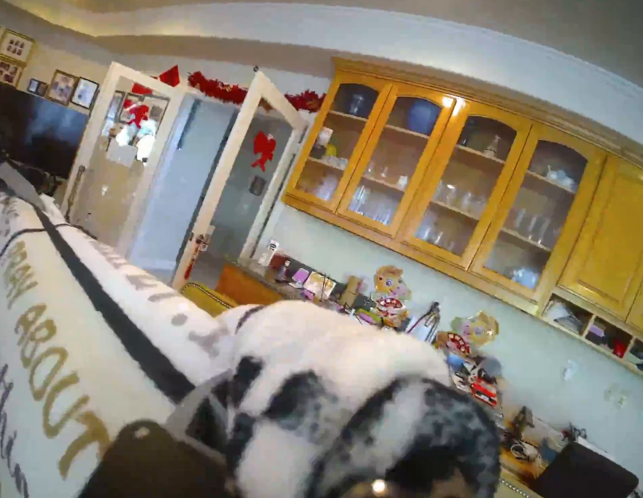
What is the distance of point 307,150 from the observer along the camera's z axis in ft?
7.75

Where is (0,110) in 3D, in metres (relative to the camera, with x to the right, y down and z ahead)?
(-3.795, -1.782, 3.057)

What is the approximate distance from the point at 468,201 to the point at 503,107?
1.891 feet

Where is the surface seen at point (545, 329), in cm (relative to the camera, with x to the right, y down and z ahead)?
(137.2, 46.7, 194.6)

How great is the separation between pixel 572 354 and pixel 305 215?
2.02 meters

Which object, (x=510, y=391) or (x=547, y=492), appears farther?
(x=510, y=391)

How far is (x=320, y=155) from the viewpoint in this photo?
2354 millimetres

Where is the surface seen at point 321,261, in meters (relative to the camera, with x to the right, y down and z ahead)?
(0.007, 0.087, 2.519)

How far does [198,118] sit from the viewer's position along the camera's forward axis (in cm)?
330.8

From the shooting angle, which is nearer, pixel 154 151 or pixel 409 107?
pixel 409 107

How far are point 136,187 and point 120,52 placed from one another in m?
2.07

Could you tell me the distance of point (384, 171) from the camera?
7.112 ft

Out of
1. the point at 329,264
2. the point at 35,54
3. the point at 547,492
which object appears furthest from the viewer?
the point at 35,54

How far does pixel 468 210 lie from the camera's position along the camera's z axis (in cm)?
195.7

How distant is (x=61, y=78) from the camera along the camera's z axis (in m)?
3.73

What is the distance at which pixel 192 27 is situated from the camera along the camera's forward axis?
8.958 feet

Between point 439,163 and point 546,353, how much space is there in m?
1.31

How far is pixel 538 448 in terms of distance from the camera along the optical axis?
1611 millimetres

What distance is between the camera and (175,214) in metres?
3.35

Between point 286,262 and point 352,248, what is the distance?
49.0 centimetres

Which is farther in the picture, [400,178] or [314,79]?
[314,79]

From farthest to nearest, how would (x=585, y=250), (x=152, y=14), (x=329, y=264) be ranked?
(x=152, y=14) → (x=329, y=264) → (x=585, y=250)

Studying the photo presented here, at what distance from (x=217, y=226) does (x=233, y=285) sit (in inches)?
29.18
